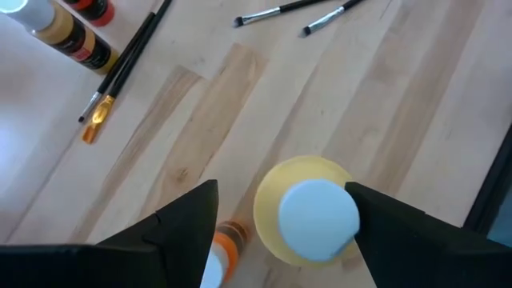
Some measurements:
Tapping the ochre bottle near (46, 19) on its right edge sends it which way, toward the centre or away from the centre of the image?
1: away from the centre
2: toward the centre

1: away from the centre

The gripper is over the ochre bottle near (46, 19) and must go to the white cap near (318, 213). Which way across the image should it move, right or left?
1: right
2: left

1: right

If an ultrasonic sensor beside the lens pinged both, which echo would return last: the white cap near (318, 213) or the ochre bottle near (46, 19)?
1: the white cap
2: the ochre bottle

2: the ochre bottle

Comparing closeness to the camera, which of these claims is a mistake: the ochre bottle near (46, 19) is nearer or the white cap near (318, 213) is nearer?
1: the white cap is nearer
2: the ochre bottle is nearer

2: the ochre bottle is nearer

